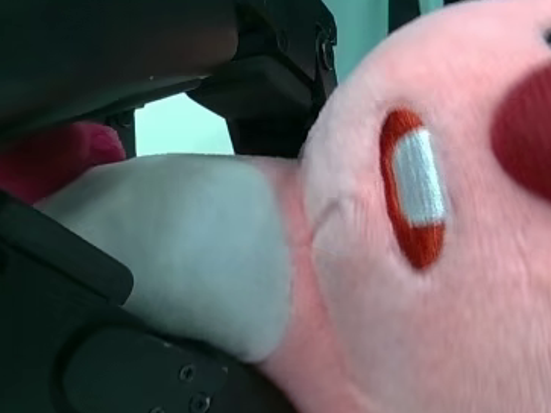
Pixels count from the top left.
How far off is the point at (436, 240) from whoever took this picture?
3.1 in.

Could you estimate how far the point at (536, 372) is from the camera?
2.9 in.

Tell me the distance from the camera to the point at (430, 166).
3.1 in.

